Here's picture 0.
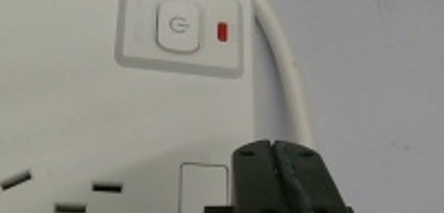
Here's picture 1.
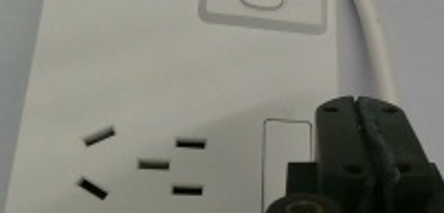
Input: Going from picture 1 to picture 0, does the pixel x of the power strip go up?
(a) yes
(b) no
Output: (b)
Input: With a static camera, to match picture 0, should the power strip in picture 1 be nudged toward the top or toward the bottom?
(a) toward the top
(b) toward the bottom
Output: (b)
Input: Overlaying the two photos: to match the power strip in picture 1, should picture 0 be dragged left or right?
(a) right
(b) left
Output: (a)
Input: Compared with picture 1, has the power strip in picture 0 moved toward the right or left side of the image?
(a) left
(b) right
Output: (a)
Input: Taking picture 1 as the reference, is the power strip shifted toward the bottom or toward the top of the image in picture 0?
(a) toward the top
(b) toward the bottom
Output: (b)
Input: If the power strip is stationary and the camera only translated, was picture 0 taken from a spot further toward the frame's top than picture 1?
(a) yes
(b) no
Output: (a)
